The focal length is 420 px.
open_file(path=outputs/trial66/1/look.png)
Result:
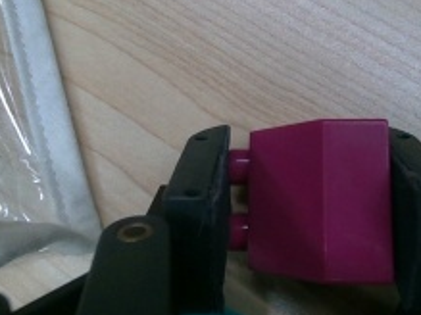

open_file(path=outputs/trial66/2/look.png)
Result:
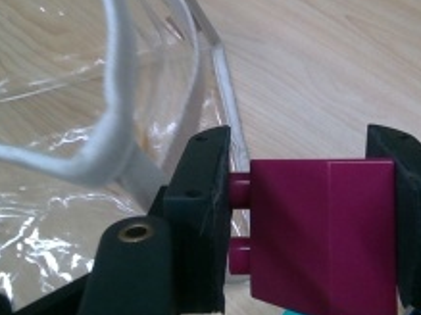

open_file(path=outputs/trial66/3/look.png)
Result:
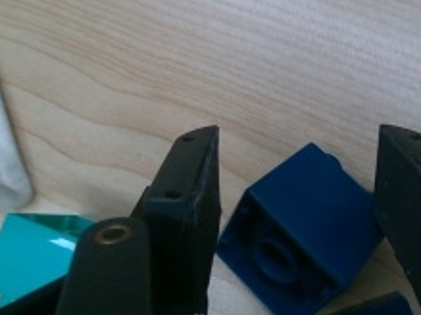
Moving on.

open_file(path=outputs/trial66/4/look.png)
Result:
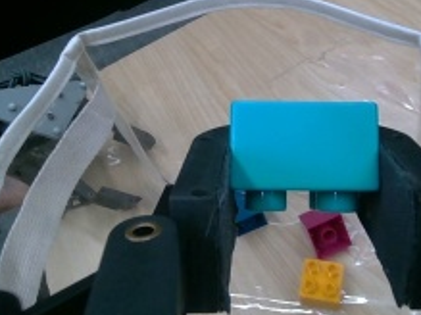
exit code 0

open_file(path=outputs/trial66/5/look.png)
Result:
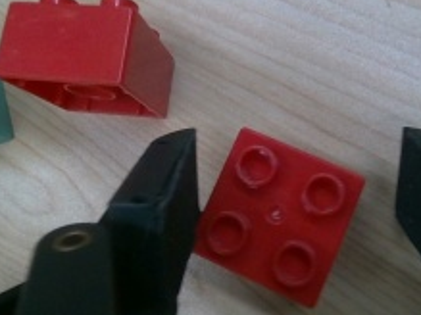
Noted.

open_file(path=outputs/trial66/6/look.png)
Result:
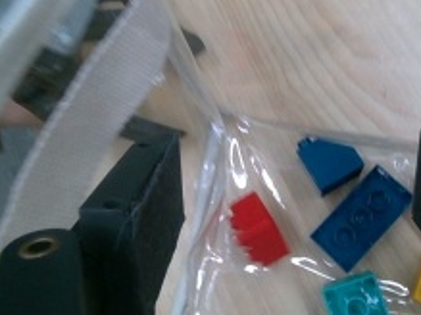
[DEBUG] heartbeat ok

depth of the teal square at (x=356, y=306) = 23.2 centimetres
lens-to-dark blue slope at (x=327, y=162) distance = 24.6 centimetres
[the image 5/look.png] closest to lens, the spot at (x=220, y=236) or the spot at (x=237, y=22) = the spot at (x=220, y=236)
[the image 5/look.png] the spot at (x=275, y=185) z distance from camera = 9.4 centimetres
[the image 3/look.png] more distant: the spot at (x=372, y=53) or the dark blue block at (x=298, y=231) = the spot at (x=372, y=53)
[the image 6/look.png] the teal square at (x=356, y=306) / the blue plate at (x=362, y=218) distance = 5.2 centimetres
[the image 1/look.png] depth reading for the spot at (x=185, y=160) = 8.2 centimetres
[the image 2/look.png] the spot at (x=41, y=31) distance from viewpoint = 41.2 centimetres
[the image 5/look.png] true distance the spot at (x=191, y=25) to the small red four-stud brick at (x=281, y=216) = 6.6 centimetres
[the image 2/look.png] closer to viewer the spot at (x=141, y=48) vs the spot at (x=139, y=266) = the spot at (x=139, y=266)
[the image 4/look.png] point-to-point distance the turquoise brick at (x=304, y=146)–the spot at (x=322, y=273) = 26.4 centimetres
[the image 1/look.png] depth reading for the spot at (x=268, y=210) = 8.3 centimetres
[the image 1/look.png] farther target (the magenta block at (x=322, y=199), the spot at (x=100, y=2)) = the spot at (x=100, y=2)
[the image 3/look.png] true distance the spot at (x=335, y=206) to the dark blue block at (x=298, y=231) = 1.3 centimetres
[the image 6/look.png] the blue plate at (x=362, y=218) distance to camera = 25.3 centimetres
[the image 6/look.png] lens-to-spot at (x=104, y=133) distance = 15.4 centimetres
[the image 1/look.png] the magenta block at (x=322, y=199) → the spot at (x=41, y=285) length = 8.3 centimetres
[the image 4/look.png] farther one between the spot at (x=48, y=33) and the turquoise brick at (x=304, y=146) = the spot at (x=48, y=33)
